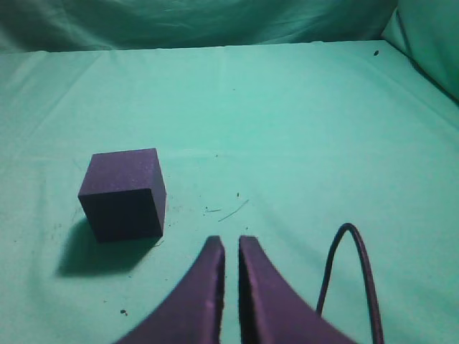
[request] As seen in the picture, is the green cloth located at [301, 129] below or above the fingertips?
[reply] The green cloth located at [301, 129] appears above the fingertips in the picture.
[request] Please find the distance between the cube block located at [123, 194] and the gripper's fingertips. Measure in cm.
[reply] About 15.8 centimeters.
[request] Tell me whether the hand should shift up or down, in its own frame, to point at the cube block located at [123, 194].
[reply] In the end effector's frame, pointing straight at the cube block located at [123, 194] requires the gripper to move down.
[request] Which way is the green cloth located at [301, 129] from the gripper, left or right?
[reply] Looks like right.
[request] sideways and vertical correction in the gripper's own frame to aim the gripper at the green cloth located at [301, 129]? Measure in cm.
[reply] You'd move 9.2 centimeters to the right and 6.6 centimeters down.
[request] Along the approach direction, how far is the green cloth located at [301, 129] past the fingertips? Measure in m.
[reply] 0.288 meters or so.
